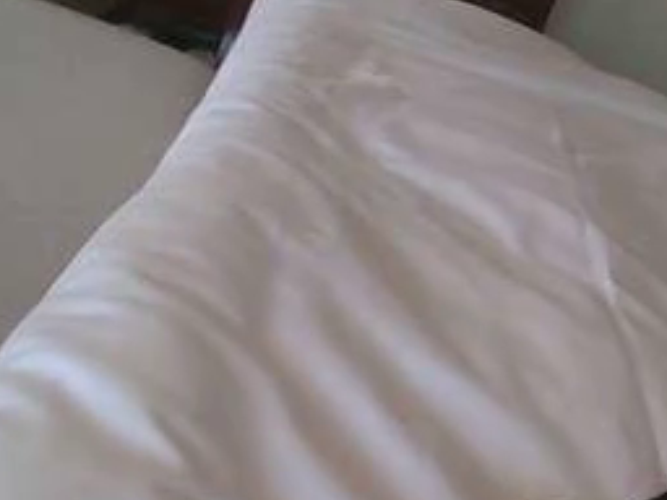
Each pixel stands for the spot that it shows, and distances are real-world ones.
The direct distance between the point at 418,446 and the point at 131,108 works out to 33.6 in.
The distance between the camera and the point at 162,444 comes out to 15.1 in.
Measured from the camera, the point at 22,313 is 30.2 in away.
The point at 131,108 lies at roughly 47.8 in from the camera.
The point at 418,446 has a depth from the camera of 17.3 in.
